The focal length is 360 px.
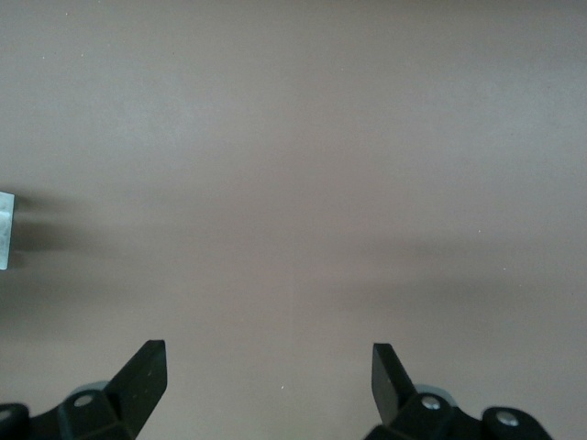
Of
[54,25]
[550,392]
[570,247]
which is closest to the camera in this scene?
[54,25]

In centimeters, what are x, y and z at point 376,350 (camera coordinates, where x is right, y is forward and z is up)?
(3.1, 13.8, -5.0)

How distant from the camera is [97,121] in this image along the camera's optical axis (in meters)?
0.546

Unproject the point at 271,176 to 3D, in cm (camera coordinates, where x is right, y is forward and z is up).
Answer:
(-3.9, 55.9, 7.1)

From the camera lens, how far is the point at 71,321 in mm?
601

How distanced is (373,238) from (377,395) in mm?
453

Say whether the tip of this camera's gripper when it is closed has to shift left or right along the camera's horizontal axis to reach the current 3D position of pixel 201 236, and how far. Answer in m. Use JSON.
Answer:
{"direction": "left", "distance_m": 0.143}

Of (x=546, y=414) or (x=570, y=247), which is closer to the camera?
(x=570, y=247)

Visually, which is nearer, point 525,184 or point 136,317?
point 525,184

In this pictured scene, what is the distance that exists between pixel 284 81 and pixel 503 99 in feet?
1.102

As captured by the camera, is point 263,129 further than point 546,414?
No

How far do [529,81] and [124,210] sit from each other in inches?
26.10

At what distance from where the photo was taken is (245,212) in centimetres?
56.9

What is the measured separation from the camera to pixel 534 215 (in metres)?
0.570

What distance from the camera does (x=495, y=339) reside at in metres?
0.607

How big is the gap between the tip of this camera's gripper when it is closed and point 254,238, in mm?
418

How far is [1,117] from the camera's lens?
0.545m

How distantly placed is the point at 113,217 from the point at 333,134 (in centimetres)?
37.7

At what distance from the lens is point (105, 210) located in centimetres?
56.9

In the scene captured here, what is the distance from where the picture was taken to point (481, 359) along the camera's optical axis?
2.013ft

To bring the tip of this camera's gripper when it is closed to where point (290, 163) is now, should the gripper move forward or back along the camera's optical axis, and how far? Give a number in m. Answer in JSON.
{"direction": "forward", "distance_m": 0.392}

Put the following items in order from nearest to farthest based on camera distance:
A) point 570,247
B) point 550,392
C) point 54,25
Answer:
point 54,25 < point 570,247 < point 550,392

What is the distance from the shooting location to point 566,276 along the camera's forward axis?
588 millimetres

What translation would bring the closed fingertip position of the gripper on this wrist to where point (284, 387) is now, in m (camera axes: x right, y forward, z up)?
(-0.009, 0.459, -0.233)

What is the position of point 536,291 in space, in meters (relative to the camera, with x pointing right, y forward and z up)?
(0.405, 0.592, -0.117)

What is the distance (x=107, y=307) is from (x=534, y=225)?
0.721 meters

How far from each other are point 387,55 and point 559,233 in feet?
1.317
